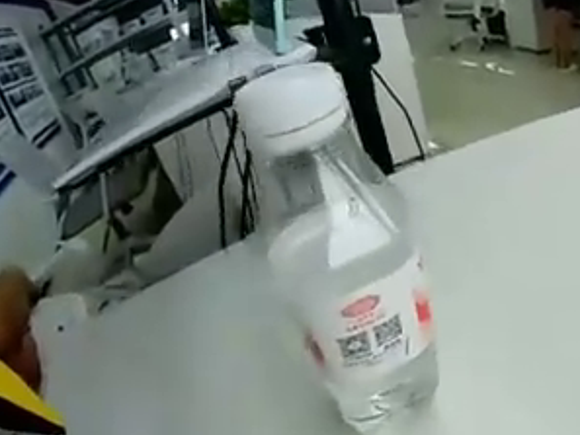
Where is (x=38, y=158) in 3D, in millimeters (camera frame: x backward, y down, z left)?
(-1828, -364, 1287)

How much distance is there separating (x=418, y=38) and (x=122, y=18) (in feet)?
11.054

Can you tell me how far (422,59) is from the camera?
3.785 metres

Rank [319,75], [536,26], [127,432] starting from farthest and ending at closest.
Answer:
[536,26] → [127,432] → [319,75]

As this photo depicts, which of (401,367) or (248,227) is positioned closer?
(401,367)

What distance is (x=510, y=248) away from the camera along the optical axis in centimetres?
27.2

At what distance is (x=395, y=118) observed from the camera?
1840 mm

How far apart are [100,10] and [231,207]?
4.599 m

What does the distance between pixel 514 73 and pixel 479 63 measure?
1.597 ft

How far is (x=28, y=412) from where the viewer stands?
0.478 ft

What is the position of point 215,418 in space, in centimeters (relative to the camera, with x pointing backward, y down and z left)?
(-23.4, 12.4, 4.9)

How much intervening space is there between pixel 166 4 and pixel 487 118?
3.803 metres

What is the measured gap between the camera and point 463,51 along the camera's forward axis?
146.53 inches

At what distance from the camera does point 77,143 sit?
12.800 feet

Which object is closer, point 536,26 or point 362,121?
point 362,121

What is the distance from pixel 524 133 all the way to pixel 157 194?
6.356ft

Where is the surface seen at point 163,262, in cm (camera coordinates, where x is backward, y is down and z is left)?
(-69.8, 7.2, 22.3)

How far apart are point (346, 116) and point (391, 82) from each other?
181.5 cm

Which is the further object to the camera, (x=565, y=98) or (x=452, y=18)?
(x=452, y=18)

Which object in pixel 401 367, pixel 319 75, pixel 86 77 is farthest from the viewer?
pixel 86 77

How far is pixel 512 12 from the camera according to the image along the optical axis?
326.7 cm

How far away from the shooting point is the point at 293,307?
0.141 metres

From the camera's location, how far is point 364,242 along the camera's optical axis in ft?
0.425
